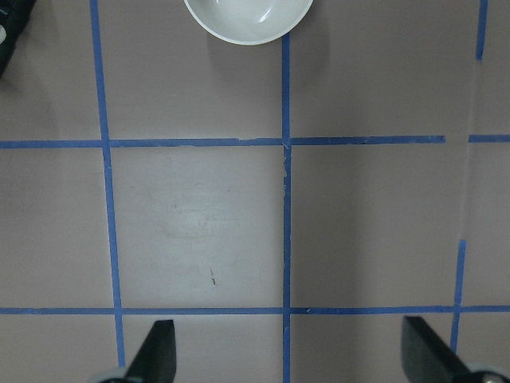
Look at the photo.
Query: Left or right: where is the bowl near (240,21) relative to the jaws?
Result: I'd say left.
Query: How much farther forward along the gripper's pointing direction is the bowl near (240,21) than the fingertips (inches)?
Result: Estimated 12.9 inches.
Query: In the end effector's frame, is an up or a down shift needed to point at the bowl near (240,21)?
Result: The gripper should go up.
